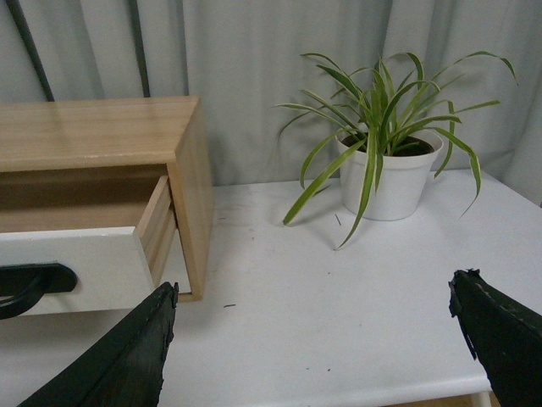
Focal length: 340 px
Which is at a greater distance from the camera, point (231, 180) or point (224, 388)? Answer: Point (231, 180).
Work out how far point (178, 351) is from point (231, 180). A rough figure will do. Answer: 414mm.
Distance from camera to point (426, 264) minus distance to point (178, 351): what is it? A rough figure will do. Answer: 120mm.
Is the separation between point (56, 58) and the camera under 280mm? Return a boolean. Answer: False
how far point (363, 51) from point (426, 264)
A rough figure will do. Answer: 399mm.
